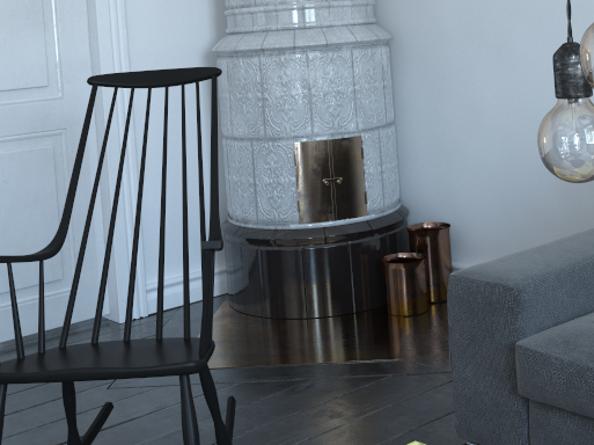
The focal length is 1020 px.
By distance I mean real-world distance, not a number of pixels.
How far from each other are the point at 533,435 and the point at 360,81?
183 cm

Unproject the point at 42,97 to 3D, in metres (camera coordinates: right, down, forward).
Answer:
(-0.97, -0.47, 3.93)

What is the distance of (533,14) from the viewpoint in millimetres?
3569

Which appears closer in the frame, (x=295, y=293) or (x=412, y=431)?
(x=412, y=431)

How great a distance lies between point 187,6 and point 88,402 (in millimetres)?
1679

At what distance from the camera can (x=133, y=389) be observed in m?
3.39

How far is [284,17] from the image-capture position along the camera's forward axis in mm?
3833

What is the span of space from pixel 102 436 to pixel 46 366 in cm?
68

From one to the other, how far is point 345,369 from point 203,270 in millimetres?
849

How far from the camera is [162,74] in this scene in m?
2.95

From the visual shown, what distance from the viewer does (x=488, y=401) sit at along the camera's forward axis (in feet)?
8.11

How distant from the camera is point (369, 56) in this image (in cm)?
391

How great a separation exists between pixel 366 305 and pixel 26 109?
58.4 inches

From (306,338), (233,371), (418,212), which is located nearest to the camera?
(233,371)

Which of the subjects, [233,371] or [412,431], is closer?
[412,431]

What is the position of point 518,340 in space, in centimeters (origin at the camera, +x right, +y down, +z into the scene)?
(50, 26, 237)

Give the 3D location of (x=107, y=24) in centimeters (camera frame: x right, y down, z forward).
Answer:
(-74, -76, 396)

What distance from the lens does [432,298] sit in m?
4.02

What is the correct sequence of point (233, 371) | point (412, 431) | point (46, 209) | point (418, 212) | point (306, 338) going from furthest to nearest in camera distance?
point (418, 212)
point (46, 209)
point (306, 338)
point (233, 371)
point (412, 431)

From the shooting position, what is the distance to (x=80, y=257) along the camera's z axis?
2786 mm

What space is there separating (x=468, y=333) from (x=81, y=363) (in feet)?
2.91

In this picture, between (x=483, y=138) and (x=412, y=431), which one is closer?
(x=412, y=431)

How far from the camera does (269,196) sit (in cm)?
395
